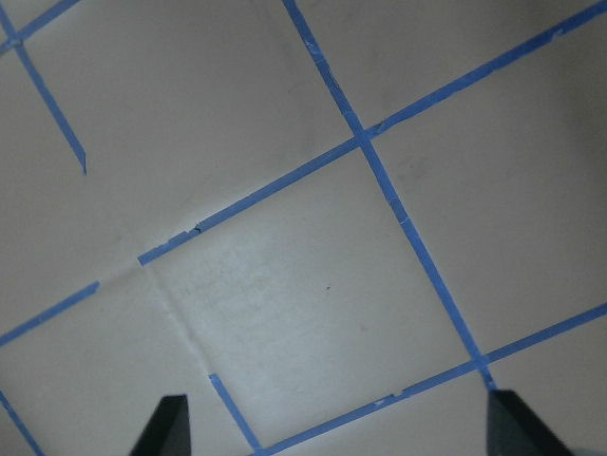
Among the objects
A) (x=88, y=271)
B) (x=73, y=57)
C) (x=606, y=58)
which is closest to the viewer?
(x=606, y=58)

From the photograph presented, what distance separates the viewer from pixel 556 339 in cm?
45.8

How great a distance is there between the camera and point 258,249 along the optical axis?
472 millimetres

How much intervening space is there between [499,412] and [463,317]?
34.4 cm

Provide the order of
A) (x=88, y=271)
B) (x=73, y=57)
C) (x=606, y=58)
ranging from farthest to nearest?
(x=88, y=271)
(x=73, y=57)
(x=606, y=58)

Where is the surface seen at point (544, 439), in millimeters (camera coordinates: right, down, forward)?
(57, 50, 116)

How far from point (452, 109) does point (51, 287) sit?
43.1cm

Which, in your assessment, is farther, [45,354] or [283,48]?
[45,354]

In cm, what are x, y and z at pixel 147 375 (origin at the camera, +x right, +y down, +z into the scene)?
(-16.4, 15.5, 51.3)

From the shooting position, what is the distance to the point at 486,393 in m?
0.477

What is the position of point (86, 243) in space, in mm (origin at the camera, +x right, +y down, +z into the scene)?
(-219, 15, 490)

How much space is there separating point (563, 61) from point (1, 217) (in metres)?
0.546

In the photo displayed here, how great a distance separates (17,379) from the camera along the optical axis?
0.533 metres

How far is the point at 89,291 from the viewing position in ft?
1.644

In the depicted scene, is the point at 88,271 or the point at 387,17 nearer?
the point at 387,17

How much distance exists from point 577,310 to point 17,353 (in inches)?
22.44

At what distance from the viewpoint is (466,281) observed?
457 mm

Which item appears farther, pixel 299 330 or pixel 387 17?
pixel 299 330

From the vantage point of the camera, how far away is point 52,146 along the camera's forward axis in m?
0.473

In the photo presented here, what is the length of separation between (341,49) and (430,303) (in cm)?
24.6

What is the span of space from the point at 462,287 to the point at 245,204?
0.716 feet

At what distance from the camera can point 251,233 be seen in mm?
470

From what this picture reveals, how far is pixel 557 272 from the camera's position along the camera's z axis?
0.446 m
